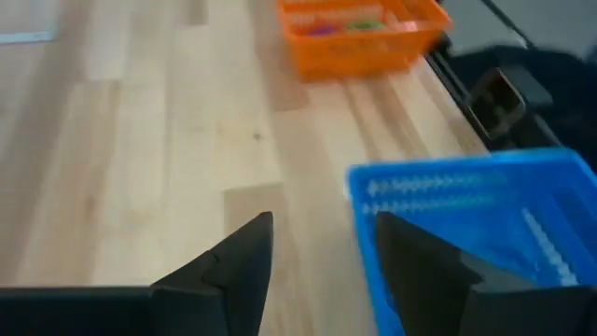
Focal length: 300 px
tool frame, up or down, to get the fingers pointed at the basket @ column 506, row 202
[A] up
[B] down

[B] down

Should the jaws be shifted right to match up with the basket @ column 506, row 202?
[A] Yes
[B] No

[A] Yes

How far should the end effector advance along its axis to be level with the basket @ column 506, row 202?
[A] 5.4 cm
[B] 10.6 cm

[B] 10.6 cm

